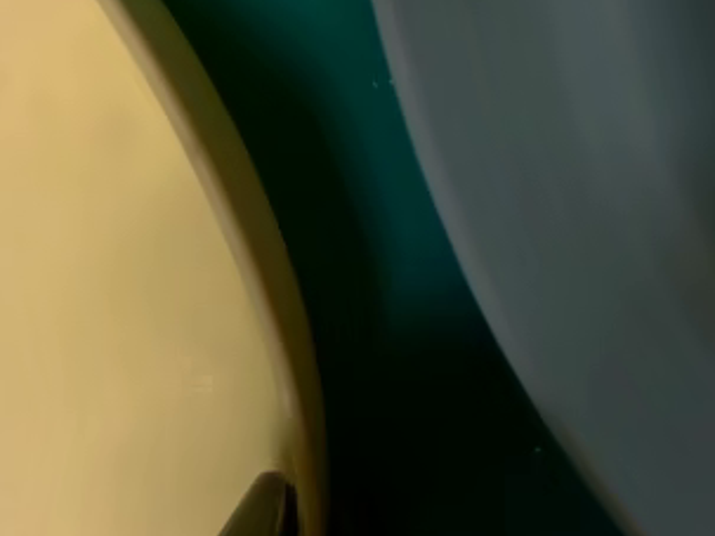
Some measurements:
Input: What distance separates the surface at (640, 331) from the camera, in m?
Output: 0.077
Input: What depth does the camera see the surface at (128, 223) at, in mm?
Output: 90
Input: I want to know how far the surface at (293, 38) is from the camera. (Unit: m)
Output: 0.078
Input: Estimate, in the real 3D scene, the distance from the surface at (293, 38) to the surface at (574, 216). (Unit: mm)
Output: 33
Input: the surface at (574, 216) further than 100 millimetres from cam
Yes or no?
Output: No.
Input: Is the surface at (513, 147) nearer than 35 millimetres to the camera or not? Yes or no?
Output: No.
